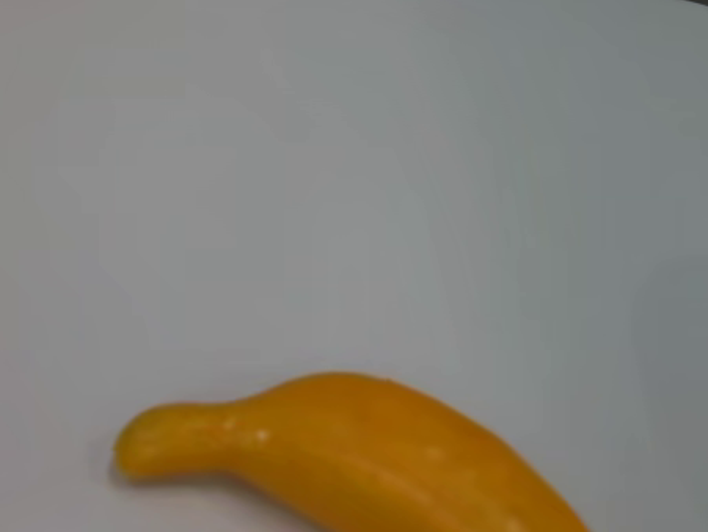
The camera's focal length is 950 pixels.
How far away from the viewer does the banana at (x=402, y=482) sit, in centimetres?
21.5
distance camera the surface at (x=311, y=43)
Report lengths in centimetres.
37.1
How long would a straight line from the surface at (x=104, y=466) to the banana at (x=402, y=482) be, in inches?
2.8
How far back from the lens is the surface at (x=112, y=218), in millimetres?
281
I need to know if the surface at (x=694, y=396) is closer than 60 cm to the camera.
yes
